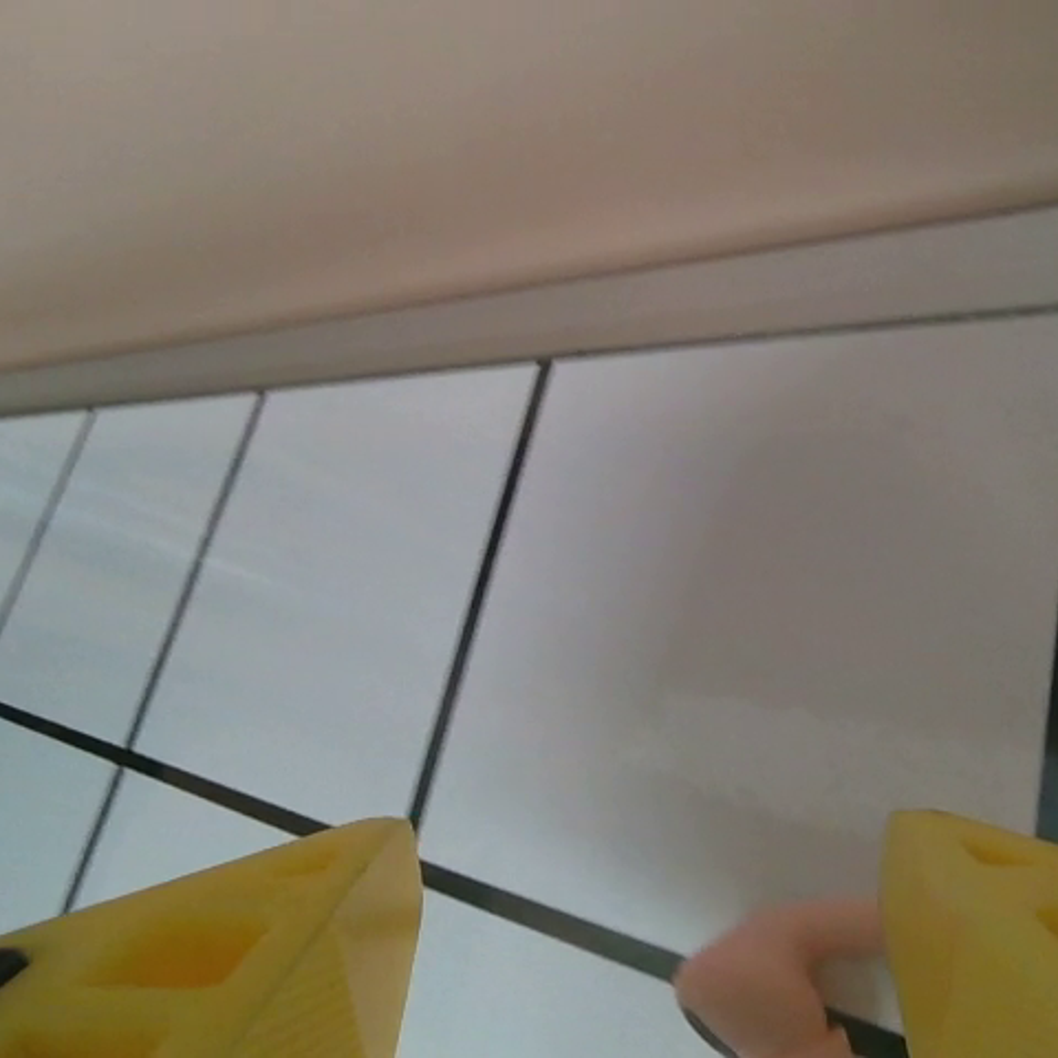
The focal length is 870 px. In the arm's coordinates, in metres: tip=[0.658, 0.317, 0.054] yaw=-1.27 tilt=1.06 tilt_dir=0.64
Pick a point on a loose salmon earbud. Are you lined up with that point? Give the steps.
Loose salmon earbud: pixel (774, 975)
Spot straight below the gripper: (764, 888)
Offset right in the picture ≈ 0.004 m
Offset up in the picture ≈ -0.012 m
Picture right, in the arm's axes = (cos(yaw), sin(yaw)) = (cos(-1.27), sin(-1.27)) = (0.296, -0.955)
Picture up, in the arm's axes = (-sin(yaw), cos(yaw)) = (0.955, 0.296)
Move = offset right × picture right + offset up × picture up = 0.004 × (0.296, -0.955) + (-0.012) × (0.955, 0.296) = (-0.010, -0.007) m
Target = tip + move = (0.658, 0.317) + (-0.010, -0.007) = (0.648, 0.310) m
Distance to move = √((-0.010)² + (-0.007)²) = 0.012 m
Lined up (within 0.02 m)? 0.012 < 0.02, so yes
